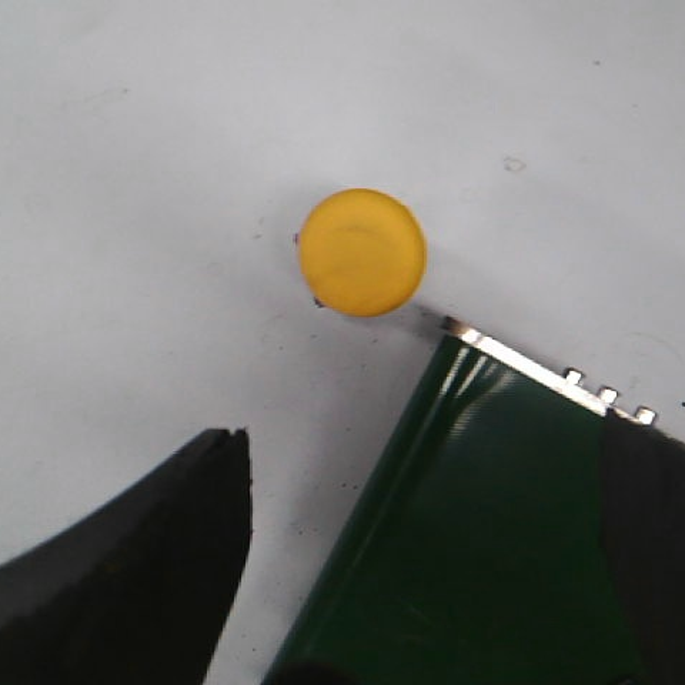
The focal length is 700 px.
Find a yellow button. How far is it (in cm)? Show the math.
Pixel: (361, 239)
Endpoints: (333, 196), (390, 309)
Apparent size = √((390 - 333)² + (309 - 196)²) = 127 px
Physical size ≈ 3.8 cm
Depth = focal length × physical size / apparent size = 700 × 3.8 / 127 = 20.9 cm
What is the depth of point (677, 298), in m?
0.30
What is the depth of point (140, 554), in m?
0.08
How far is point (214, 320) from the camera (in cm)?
27.3
